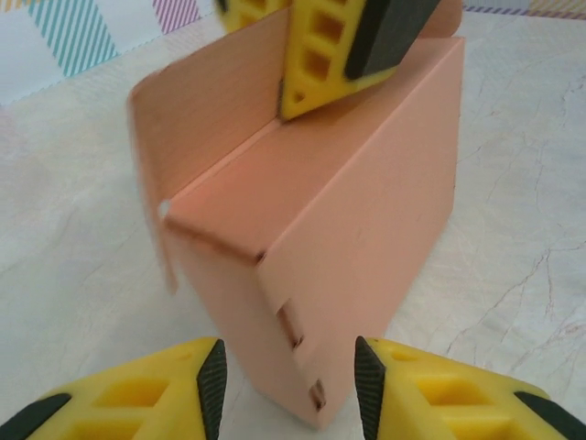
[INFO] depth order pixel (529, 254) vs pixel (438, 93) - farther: Pixel (529, 254)
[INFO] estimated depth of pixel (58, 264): 230 mm
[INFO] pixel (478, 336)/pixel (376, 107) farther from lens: Pixel (478, 336)
